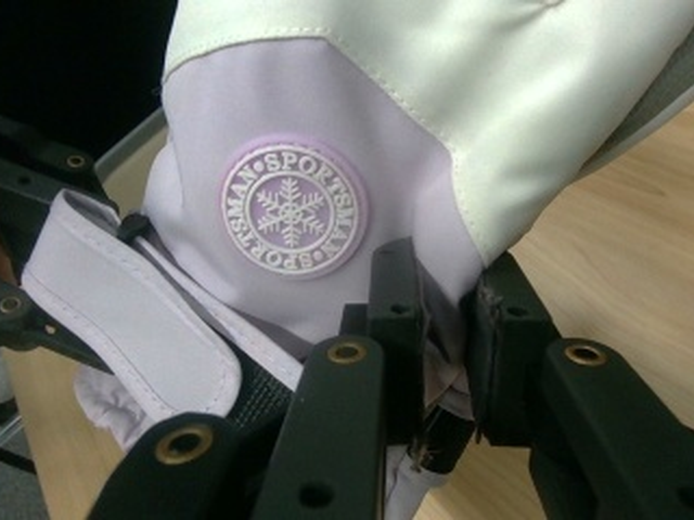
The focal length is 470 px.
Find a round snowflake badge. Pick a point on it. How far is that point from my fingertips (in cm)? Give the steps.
Where the fingertips would meet: at (429, 287), depth: about 11.2 cm
Round snowflake badge: at (291, 200), depth: about 8.3 cm
Forward = object depth - fingertip depth = 8.3 - 11.2 = -2.9 cm
Right of the fingertips: about -2.6 cm
Down from the fingertips: about -1.7 cm
Distance = sqrt(forward^2 + right^2 + down^2) = sqrt((-2.9)^2 + (-2.6)^2 + (-1.7)^2) = 4.2 cm
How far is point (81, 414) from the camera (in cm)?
32.7
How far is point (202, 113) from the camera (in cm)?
8.4
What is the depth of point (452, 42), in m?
0.076
